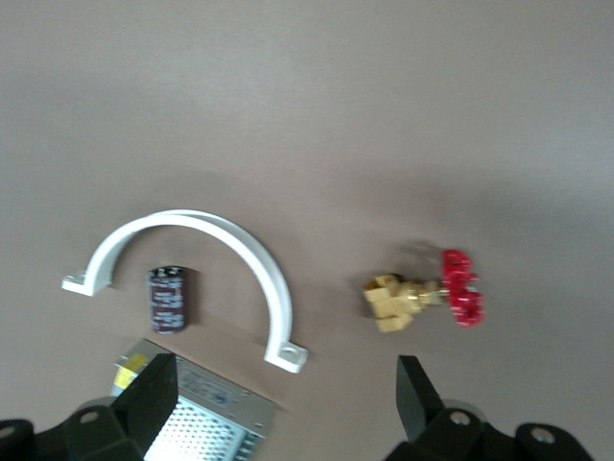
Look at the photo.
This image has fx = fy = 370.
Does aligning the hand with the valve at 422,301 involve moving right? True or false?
true
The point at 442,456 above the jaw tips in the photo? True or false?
False.
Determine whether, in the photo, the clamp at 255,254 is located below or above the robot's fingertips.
The clamp at 255,254 appears above the robot's fingertips in the photo.
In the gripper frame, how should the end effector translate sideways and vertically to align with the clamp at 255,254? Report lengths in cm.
Shift 3 centimetres to the left and 4 centimetres up.
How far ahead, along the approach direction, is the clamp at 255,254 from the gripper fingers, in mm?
It's 105 millimetres.
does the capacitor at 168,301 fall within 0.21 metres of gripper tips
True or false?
true
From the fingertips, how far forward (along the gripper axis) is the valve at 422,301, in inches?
I'd say 4 inches.
